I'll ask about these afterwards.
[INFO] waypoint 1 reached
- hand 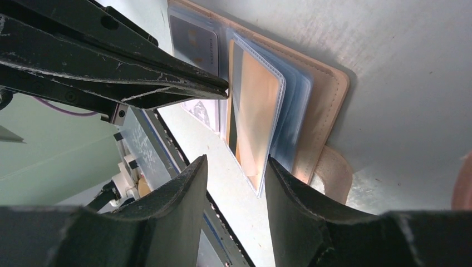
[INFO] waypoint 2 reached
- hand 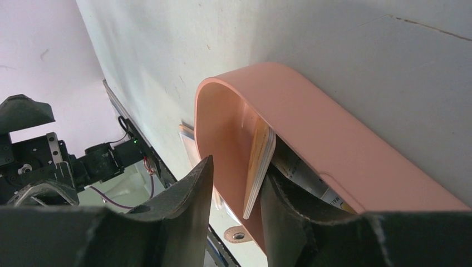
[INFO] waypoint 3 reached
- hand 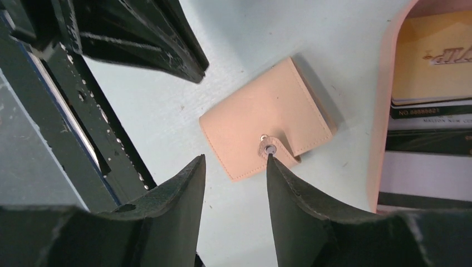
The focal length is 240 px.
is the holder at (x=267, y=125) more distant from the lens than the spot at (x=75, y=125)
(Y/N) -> N
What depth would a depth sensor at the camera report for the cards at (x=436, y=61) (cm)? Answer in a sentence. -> Measured from the camera, the cards at (x=436, y=61) are 15.9 cm away.
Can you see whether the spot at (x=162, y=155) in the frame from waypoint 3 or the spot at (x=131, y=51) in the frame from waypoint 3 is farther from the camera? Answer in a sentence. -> Of the spot at (x=162, y=155) in the frame from waypoint 3 and the spot at (x=131, y=51) in the frame from waypoint 3, the one sitting further away is the spot at (x=162, y=155) in the frame from waypoint 3.
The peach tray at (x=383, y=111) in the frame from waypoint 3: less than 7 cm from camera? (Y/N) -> N
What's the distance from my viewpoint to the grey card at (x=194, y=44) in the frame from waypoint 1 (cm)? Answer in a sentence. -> The estimated depth of the grey card at (x=194, y=44) in the frame from waypoint 1 from the camera is 17.8 cm.
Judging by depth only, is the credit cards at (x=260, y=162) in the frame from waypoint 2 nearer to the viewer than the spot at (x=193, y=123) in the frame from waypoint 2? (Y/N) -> Y
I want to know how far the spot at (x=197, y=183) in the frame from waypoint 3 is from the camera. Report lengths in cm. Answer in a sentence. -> The spot at (x=197, y=183) in the frame from waypoint 3 sits 11.4 cm from the camera.
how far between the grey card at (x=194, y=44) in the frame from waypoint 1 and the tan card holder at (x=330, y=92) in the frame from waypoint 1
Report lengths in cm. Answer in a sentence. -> The vector from the grey card at (x=194, y=44) in the frame from waypoint 1 to the tan card holder at (x=330, y=92) in the frame from waypoint 1 has a length of 11.1 cm.
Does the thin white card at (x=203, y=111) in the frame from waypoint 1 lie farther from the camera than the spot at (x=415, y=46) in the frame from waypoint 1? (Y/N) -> Y
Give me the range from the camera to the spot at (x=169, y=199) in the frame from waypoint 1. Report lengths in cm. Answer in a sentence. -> Along the camera's viewing axis, the spot at (x=169, y=199) in the frame from waypoint 1 is 8.2 cm out.
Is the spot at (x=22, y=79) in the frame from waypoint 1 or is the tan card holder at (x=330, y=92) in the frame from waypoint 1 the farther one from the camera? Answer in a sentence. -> Between the tan card holder at (x=330, y=92) in the frame from waypoint 1 and the spot at (x=22, y=79) in the frame from waypoint 1, the one that lies farther from the camera is the spot at (x=22, y=79) in the frame from waypoint 1.
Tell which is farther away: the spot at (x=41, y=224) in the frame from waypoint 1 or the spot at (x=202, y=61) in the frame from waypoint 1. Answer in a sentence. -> As for the spot at (x=41, y=224) in the frame from waypoint 1 and the spot at (x=202, y=61) in the frame from waypoint 1, the farther away is the spot at (x=202, y=61) in the frame from waypoint 1.
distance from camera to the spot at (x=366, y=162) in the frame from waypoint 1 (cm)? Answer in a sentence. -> Seen from the camera, the spot at (x=366, y=162) in the frame from waypoint 1 lies at a depth of 11.2 cm.
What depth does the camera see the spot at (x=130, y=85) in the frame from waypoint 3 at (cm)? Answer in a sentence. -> The range from the camera to the spot at (x=130, y=85) in the frame from waypoint 3 is 26.7 cm.
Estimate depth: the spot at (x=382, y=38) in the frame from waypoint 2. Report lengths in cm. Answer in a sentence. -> The distance from the camera to the spot at (x=382, y=38) in the frame from waypoint 2 is 9.1 cm.
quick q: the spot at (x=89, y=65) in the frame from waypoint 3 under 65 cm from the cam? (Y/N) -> Y
